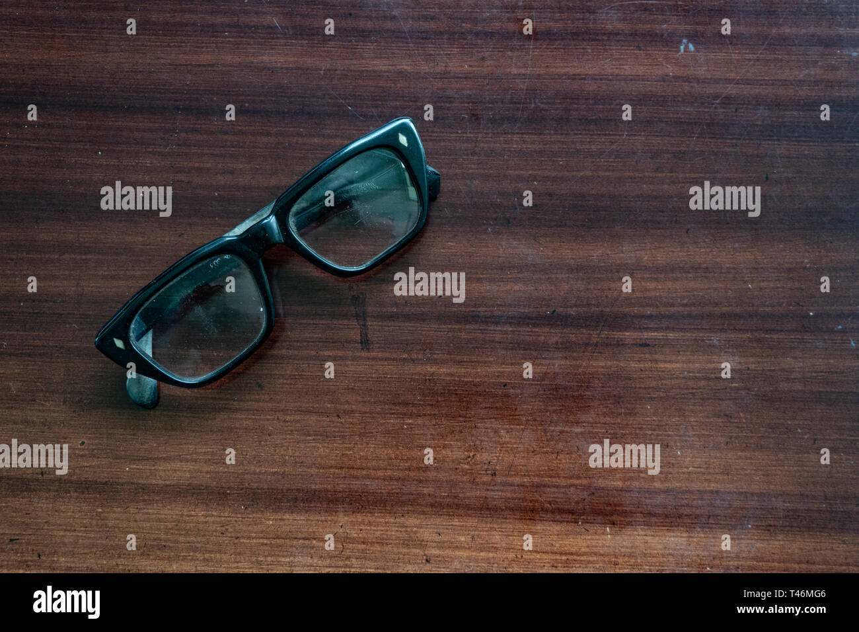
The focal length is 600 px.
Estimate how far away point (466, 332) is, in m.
0.224
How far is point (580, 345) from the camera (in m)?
0.224
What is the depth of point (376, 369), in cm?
22.4
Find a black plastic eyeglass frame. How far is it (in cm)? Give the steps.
Pixel: (265, 239)
Edges: (113, 360), (423, 146)
Size in pixels = sqrt((423 - 113)**2 + (360 - 146)**2) = 377 px
True size ~ 13.5 cm
Distance = focal length * true size / size in pixels = 600 * 13.5 / 377 = 21.5 cm
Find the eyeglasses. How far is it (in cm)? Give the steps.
Pixel: (234, 272)
Edges: (121, 365), (423, 154)
Size in pixels = sqrt((423 - 121)**2 + (365 - 154)**2) = 368 px
True size ~ 13.5 cm
Distance = focal length * true size / size in pixels = 600 * 13.5 / 368 = 22.0 cm
